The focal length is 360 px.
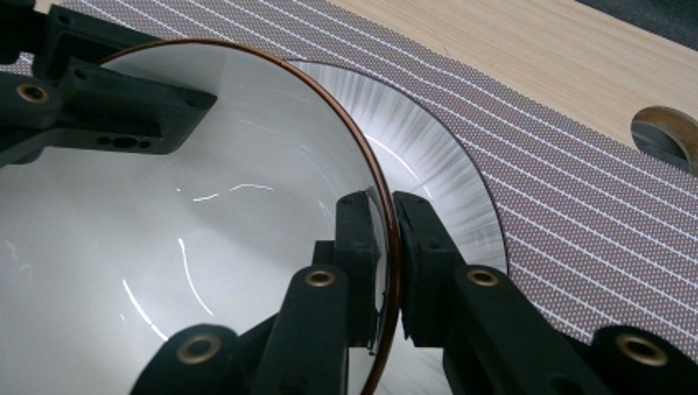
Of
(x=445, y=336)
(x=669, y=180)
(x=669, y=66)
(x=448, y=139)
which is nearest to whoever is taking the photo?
(x=445, y=336)

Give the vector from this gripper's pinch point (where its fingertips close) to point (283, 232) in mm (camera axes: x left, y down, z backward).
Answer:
(33, 7, -23)

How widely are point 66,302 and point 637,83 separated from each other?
0.317m

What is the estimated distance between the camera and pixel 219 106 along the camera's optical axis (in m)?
0.100

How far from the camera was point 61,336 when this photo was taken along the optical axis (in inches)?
4.38

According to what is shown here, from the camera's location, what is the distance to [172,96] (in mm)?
87

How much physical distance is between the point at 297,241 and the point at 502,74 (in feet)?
0.567

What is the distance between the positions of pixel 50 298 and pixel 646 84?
0.324 meters

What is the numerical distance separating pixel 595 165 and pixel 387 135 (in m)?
0.122

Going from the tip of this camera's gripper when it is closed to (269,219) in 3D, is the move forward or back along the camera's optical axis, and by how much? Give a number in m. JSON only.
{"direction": "forward", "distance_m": 0.024}

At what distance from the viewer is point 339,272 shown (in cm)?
6.8

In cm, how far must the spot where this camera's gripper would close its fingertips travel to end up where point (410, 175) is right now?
6.9

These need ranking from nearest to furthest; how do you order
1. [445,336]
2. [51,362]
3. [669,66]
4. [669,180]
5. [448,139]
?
[445,336] → [51,362] → [448,139] → [669,180] → [669,66]

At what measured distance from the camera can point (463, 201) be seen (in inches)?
6.28

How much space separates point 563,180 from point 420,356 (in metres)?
0.127

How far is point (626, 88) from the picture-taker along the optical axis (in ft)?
0.739

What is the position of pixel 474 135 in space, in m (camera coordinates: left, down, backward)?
(-0.072, -0.035, -0.202)

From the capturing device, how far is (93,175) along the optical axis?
0.114m

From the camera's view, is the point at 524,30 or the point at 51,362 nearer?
the point at 51,362

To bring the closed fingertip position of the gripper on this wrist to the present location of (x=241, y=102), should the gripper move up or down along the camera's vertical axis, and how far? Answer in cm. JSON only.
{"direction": "up", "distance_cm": 3.2}

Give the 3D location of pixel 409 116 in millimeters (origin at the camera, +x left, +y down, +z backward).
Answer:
(-29, -39, -171)

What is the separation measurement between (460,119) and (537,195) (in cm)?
5.9

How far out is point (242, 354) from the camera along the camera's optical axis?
0.058 m

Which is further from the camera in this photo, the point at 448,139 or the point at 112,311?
the point at 448,139

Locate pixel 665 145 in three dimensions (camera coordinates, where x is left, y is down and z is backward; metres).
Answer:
(-0.191, -0.031, -0.214)

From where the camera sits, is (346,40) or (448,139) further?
(346,40)

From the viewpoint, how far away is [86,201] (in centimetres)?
11.7
